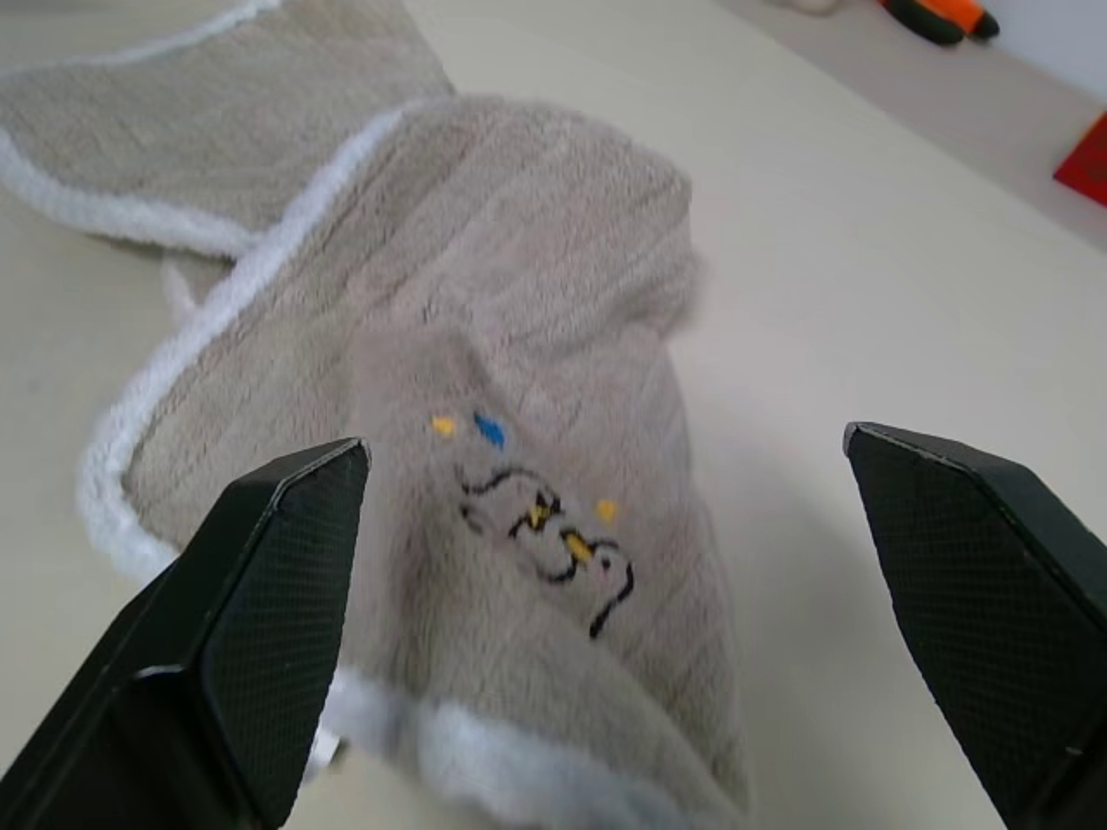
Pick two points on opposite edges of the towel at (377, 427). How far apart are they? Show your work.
Physical span ≈ 14.5 cm
Edge pixels: (86, 457), (678, 397)
Apparent span = √((678 - 86)² + (457 - 397)²) = 595 px
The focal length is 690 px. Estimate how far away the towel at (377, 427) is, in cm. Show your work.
Depth = focal length · physical span / apparent span = 690 · 14.5 / 595 = 16.8 cm
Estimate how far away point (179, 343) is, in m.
0.162
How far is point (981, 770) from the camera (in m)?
0.072
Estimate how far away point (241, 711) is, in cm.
6.2
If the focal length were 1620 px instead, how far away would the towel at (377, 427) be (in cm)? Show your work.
Depth = focal length · physical span / apparent span = 1620 · 14.5 / 595 = 39.5 cm
